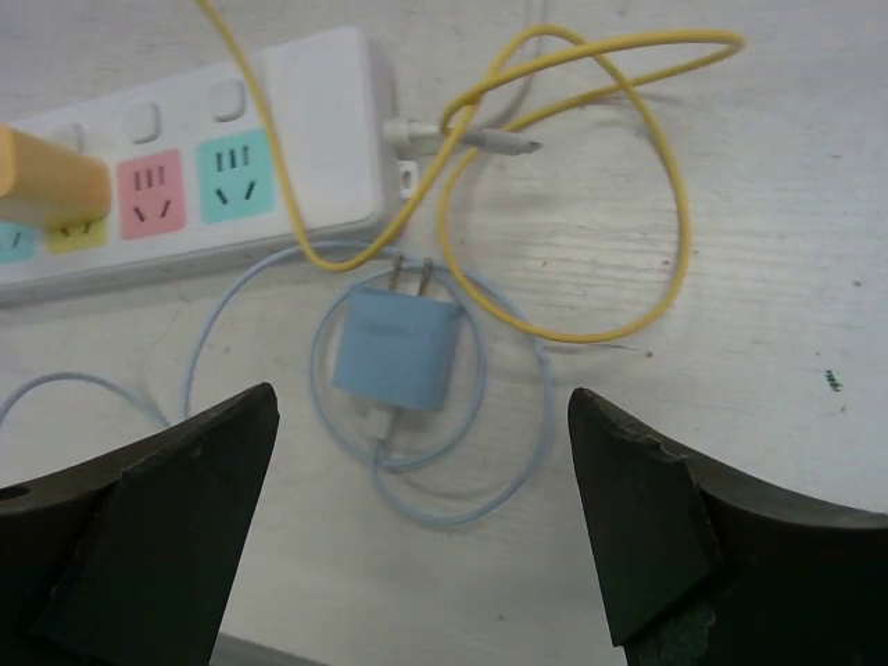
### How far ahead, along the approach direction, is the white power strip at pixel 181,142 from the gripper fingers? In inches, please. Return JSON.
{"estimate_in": 4.8}

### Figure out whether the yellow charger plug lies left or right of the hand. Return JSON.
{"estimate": "left"}

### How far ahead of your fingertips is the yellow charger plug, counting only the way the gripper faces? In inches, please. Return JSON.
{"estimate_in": 3.7}

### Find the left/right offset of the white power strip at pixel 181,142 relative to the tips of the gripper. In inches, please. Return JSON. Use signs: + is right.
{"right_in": -4.1}

